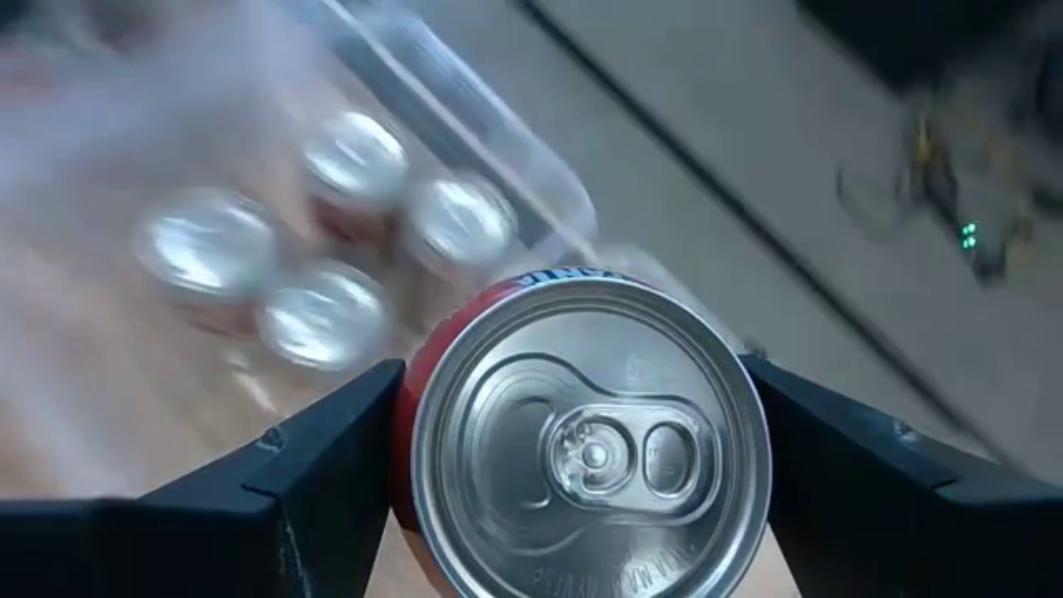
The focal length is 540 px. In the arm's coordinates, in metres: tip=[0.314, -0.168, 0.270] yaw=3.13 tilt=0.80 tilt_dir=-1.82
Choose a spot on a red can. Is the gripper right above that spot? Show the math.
Red can: at (580, 441)
Where the gripper would land: (579, 390)
Gap right in the image ≈ -0.007 m
Gap up in the image ≈ -0.014 m
Image right, in the arm's axes = (cos(yaw), sin(yaw)) = (cos(3.13), sin(3.13)) = (-1.000, 0.012)
Image up, in the arm's axes = (-sin(yaw), cos(yaw)) = (-0.012, -1.000)
Move = gap right · image right + gap up · image up = -0.007 · (-1.000, 0.012) + (-0.014) · (-0.012, -1.000) = (0.007, 0.014) m
Goal = tip + move = (0.314, -0.168) + (0.007, 0.014) = (0.321, -0.154) m
Distance to move = √(0.007² + 0.014²) = 0.016 m
Lined up (within 0.02 m)? 0.016 < 0.02, so yes
